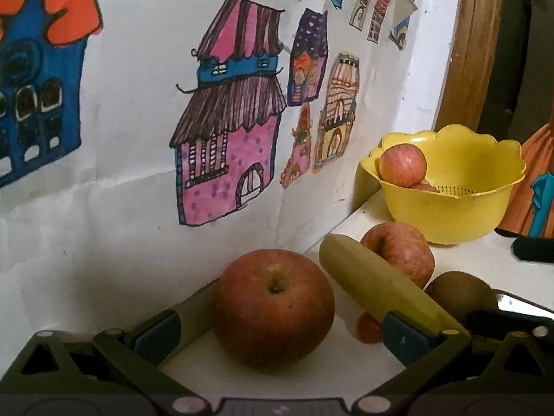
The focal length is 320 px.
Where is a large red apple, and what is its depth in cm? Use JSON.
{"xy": [275, 305], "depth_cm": 15.1}
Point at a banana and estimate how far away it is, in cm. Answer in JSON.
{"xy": [379, 287], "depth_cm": 18.5}
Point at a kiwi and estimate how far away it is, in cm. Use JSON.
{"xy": [462, 293], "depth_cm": 20.1}
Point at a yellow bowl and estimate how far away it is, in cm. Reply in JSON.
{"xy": [474, 170], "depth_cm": 39.5}
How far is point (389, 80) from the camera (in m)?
0.365
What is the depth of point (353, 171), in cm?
36.2
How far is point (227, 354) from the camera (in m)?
0.175
